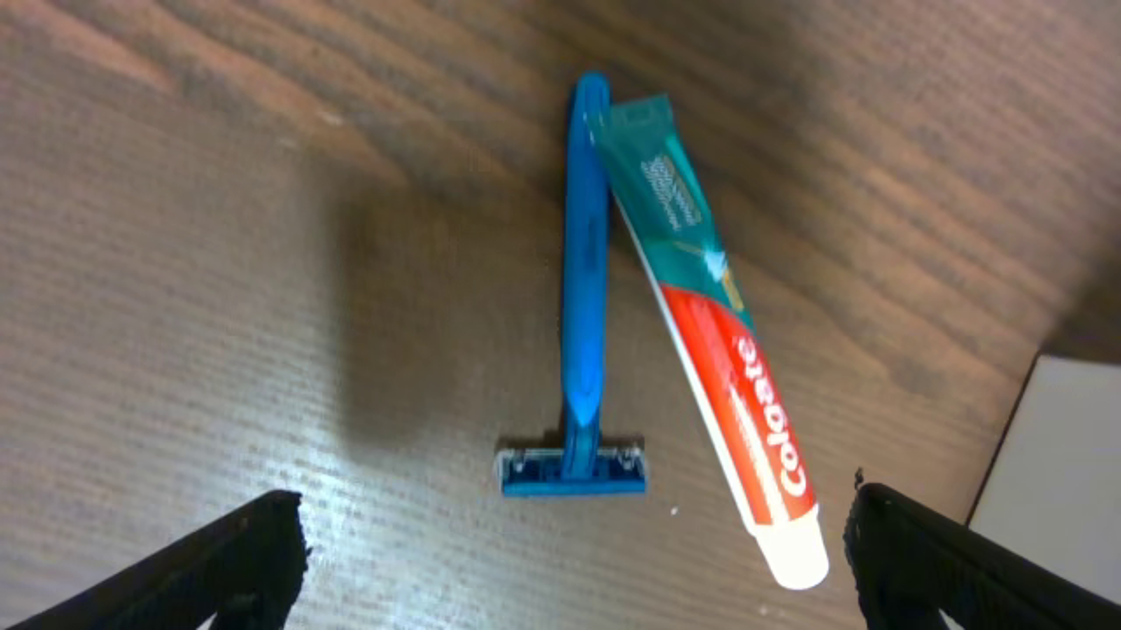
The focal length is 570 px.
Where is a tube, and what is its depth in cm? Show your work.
Pixel: (640, 149)
Edges: (623, 103), (808, 587)
Size in pixels = sqrt((808 - 623)^2 + (587 - 103)^2) = 518 px
Real size ≈ 14.8 cm
Depth = focal length * real size / size in pixels = 570 * 14.8 / 518 = 16.3 cm
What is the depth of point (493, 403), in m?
0.161
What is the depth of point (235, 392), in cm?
14.8
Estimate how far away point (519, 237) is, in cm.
15.9
